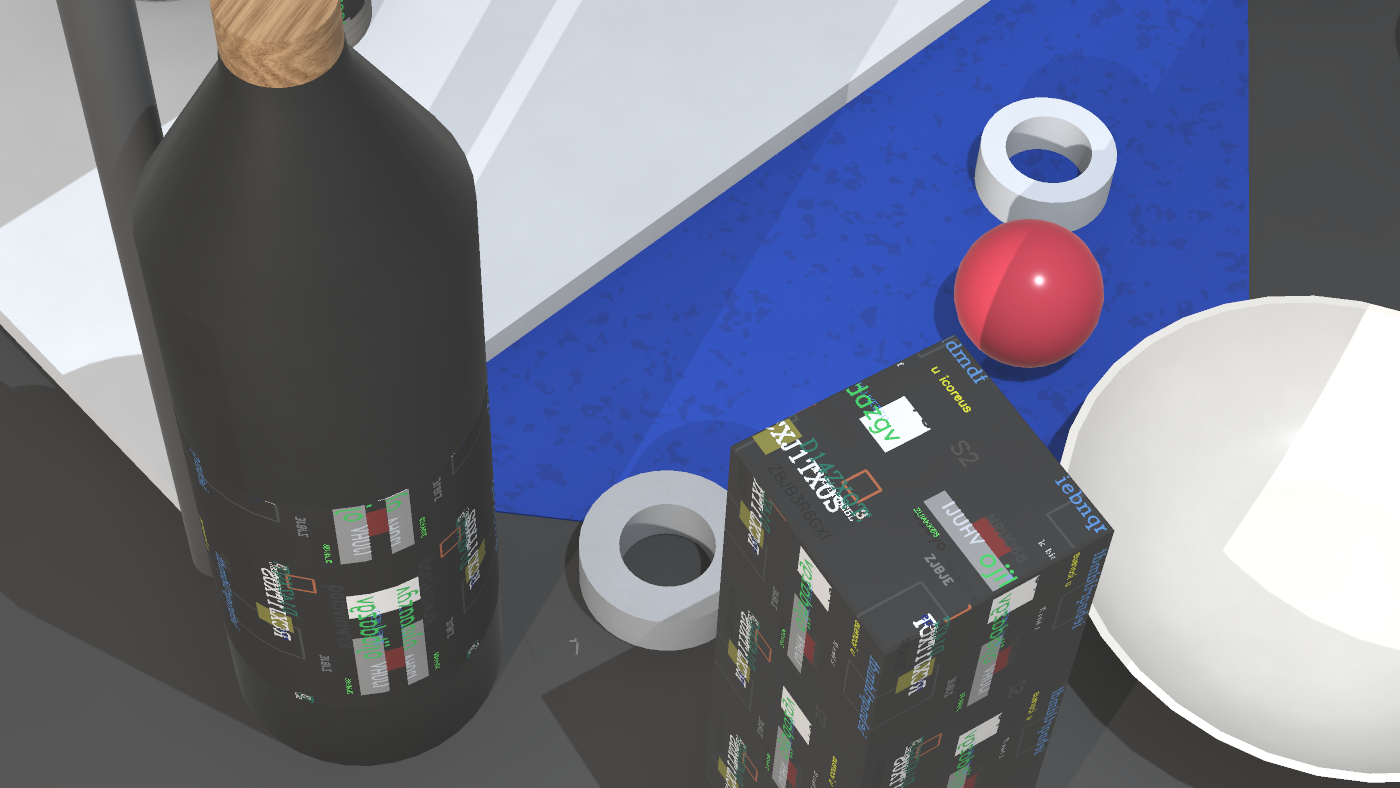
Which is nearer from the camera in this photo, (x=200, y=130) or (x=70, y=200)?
(x=200, y=130)

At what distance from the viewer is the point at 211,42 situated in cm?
99.9

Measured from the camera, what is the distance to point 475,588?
79.8cm

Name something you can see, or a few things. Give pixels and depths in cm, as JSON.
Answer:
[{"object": "ball", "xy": [1028, 293], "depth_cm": 90.1}]

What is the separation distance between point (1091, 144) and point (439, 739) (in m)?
0.332

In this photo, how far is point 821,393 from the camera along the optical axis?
0.932 m

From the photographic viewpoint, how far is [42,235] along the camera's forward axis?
94.5 centimetres

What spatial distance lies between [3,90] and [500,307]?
0.695 ft

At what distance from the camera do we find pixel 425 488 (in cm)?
72.8

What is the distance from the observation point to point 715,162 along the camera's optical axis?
3.196ft

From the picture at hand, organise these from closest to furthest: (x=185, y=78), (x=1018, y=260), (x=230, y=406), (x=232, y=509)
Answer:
(x=230, y=406) → (x=232, y=509) → (x=1018, y=260) → (x=185, y=78)

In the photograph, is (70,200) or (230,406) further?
(70,200)

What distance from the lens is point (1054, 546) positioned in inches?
25.78

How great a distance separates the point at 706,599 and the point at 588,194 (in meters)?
0.179

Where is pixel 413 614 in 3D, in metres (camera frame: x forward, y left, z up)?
(0.777, 0.084, -0.065)

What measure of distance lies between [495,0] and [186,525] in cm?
26.4

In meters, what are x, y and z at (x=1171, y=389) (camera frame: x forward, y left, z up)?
(0.907, -0.162, 0.002)

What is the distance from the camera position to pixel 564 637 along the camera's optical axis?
0.874m
